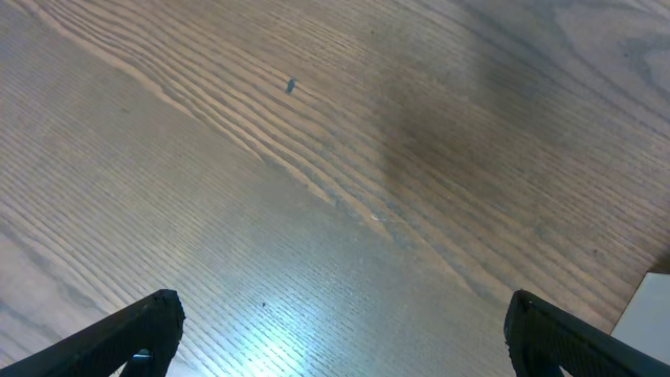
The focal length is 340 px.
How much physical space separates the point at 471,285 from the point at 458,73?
0.185 m

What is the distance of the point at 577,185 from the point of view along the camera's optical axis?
0.920 ft

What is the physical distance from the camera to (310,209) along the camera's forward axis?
0.299 metres

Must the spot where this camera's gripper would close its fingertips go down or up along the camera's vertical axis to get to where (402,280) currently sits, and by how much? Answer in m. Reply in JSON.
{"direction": "down", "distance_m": 0.042}

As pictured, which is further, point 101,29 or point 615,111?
point 101,29

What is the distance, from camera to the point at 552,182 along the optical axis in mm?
283

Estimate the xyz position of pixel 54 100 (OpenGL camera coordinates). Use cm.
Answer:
(-28.7, 9.1, -34.2)

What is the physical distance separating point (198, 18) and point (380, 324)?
339mm

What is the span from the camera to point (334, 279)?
0.946 ft

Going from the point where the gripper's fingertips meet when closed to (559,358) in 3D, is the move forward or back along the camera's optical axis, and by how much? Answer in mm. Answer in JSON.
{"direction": "back", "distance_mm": 26}

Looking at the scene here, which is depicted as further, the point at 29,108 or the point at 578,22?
the point at 29,108

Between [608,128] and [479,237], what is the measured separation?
0.144m

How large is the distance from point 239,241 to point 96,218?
0.142 m

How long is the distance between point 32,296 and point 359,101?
35.2cm

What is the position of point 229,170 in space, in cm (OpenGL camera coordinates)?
(-9.9, 1.8, -31.2)

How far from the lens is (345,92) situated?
0.313 metres

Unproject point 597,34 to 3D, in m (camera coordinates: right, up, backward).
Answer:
(0.231, 0.138, -0.298)

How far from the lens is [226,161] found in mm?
314

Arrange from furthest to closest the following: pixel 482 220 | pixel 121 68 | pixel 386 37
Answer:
pixel 121 68 > pixel 386 37 > pixel 482 220

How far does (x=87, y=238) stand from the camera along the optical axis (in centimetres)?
31.5

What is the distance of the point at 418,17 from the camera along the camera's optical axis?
1.041 ft

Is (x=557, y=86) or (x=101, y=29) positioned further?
(x=101, y=29)

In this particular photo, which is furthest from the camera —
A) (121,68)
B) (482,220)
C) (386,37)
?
(121,68)

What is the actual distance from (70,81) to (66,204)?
0.128 m

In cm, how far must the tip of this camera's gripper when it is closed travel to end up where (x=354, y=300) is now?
19.8

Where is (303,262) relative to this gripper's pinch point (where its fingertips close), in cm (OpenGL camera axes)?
(-2.9, -2.9, -19.8)

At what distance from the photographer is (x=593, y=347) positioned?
0.210 feet
